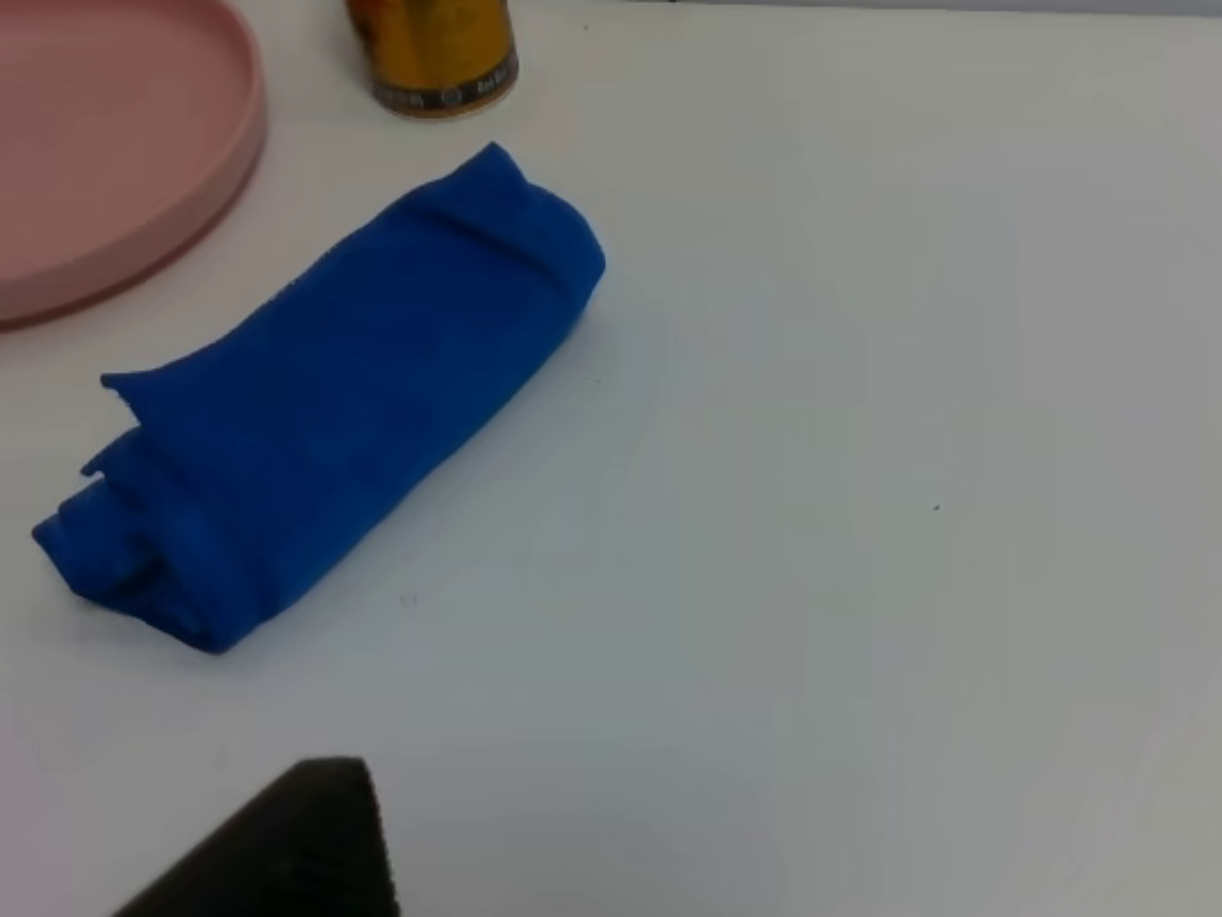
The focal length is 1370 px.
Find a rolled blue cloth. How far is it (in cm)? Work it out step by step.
Position in the image: (321, 458)
Edges: (84, 597), (527, 182)
Span in the image = √((527 - 84)² + (597 - 182)²) = 607 px
Actual span ≈ 19.1 cm
Depth = focal length · actual span / span in the image = 1370 · 19.1 / 607 = 43.1 cm
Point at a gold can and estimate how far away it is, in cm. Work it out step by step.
Position in the image: (435, 35)
Edges: (360, 44), (513, 44)
Span in the image = 513 - 360 = 153 px
Actual span ≈ 6.3 cm
Depth = focal length · actual span / span in the image = 1370 · 6.3 / 153 = 56.4 cm
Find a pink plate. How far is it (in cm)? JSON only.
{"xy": [92, 162], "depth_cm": 57.4}
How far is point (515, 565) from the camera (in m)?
0.445
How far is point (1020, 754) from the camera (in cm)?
39.5
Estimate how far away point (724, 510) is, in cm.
45.5
